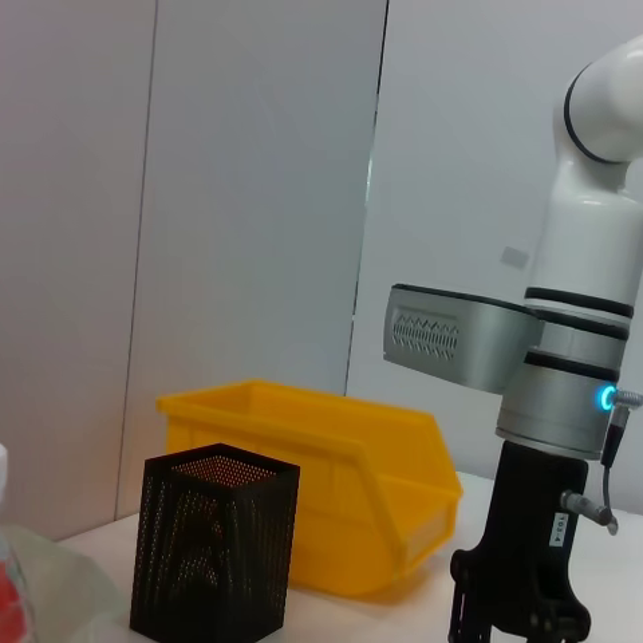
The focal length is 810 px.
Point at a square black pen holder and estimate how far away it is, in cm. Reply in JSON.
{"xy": [216, 525], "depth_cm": 48.2}
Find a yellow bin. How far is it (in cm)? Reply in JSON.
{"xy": [379, 492], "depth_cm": 57.1}
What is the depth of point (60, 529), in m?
0.649
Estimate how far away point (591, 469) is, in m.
0.958
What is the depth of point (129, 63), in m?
0.642
